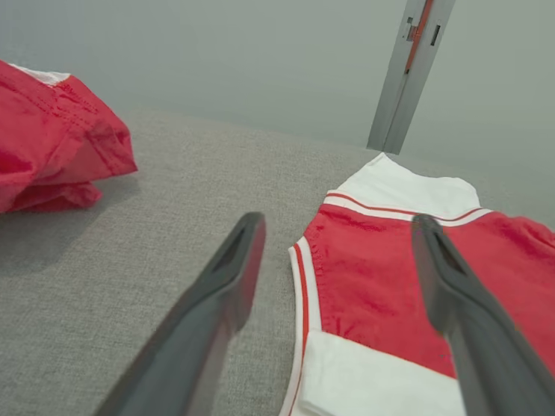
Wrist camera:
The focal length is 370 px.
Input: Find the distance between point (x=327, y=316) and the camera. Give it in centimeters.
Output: 22.1 cm
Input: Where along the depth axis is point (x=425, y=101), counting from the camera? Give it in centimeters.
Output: 69.8 cm
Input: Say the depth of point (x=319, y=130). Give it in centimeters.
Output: 75.7 cm
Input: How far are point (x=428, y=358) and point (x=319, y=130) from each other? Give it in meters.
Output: 0.611 m
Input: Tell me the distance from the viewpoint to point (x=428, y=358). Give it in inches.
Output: 7.8 in
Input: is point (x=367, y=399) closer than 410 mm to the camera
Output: yes
